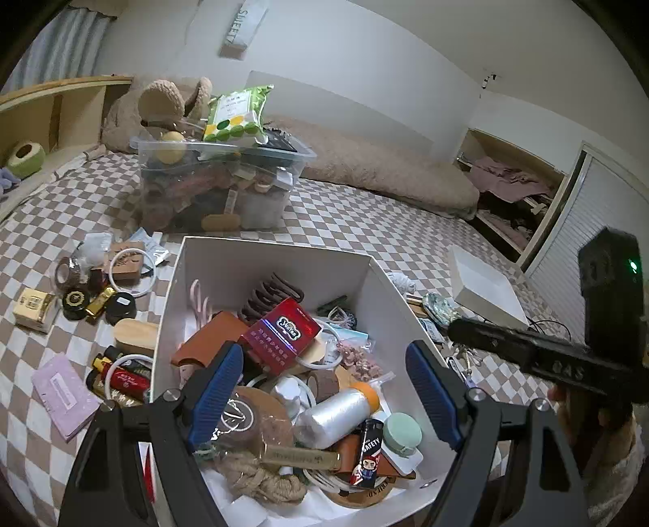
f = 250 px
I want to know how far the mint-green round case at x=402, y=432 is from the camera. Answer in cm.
22.3 centimetres
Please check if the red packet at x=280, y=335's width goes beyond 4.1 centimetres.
yep
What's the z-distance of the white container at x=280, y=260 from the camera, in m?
0.318 metres
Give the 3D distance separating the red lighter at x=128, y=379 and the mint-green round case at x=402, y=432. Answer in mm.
300 millimetres
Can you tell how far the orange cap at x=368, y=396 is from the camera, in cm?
23.6 centimetres
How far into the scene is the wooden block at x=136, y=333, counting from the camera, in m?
0.231 metres
